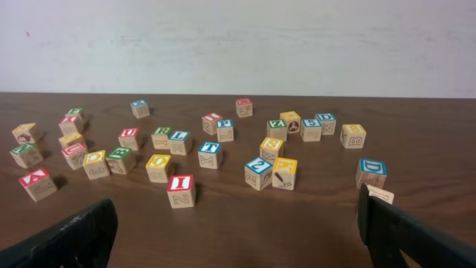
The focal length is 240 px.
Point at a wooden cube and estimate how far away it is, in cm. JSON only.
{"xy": [37, 182], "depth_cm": 32.6}
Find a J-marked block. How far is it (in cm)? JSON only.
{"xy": [258, 168], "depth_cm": 32.3}
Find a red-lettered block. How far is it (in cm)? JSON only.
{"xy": [129, 138], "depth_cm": 41.5}
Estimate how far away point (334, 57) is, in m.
0.543
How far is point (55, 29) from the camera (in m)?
0.624
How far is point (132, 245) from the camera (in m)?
0.270
